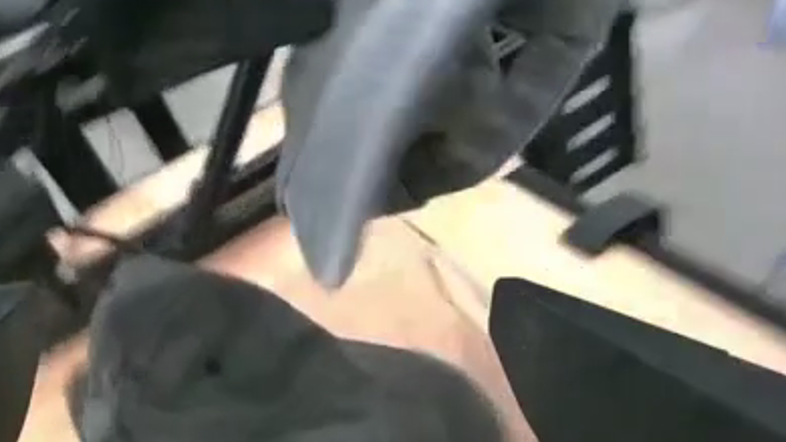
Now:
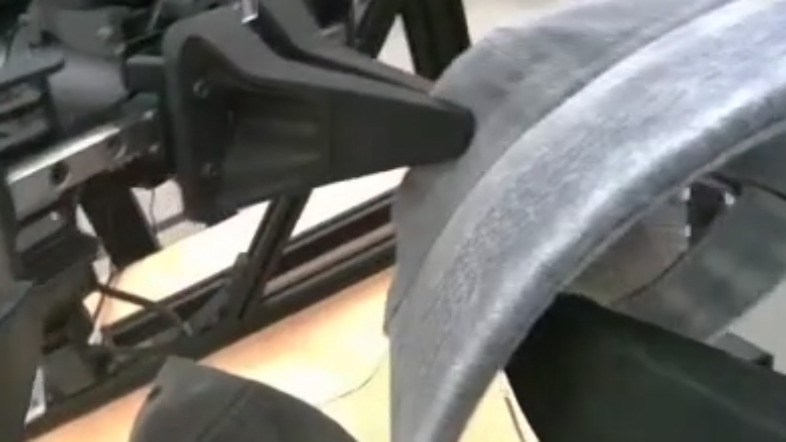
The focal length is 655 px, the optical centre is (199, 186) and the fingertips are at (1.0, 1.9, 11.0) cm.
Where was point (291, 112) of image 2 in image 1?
[193, 6]
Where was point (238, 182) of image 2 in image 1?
[150, 70]
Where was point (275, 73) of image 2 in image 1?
out of view
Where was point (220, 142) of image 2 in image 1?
[134, 37]
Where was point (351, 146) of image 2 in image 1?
[243, 31]
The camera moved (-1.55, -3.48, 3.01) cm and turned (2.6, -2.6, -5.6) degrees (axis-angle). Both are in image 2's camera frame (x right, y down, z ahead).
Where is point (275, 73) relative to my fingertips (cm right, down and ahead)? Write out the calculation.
In image 1: out of view, so can't triangulate
Depth by eye ≈ 17.7 cm
Right of the camera = (x - centre x) * depth / focal length = (275 - 199) * 17.7 / 655 = 2.1 cm
Down from the camera = (y - centre y) * depth / focal length = (73 - 186) * 17.7 / 655 = -3.1 cm
Offset = (right, down, depth) - fingertips = (2.1, -3.1, 17.7) - (1.0, 1.9, 11.0) = (1.1, -5.0, 6.7) cm
Would closing now pinch that exact spot? no
